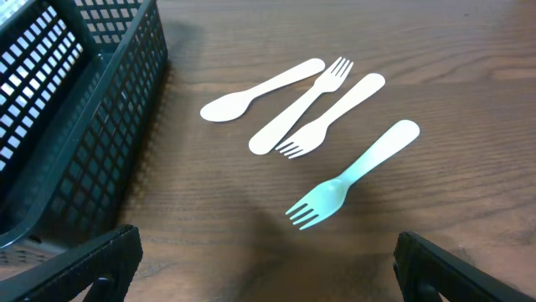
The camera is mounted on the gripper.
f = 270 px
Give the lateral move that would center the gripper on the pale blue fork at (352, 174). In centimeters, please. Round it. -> Right by 7 centimeters.
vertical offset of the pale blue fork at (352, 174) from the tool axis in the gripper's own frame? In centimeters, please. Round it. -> Down by 5 centimeters.
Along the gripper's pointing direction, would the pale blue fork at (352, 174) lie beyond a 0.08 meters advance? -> Yes.
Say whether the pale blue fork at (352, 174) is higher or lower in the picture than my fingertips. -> Higher.
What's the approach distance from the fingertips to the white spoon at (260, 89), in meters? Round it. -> 0.24 meters.
